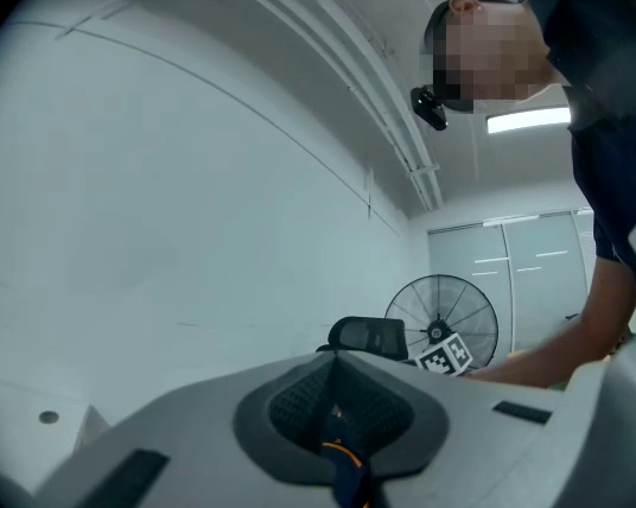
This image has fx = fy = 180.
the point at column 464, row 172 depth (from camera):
7.4 ft
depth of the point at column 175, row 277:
1.8 ft
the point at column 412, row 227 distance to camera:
8.6 ft
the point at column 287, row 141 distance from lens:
3.3 ft
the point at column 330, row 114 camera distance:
4.6 ft
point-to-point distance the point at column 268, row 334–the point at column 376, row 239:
4.4 ft
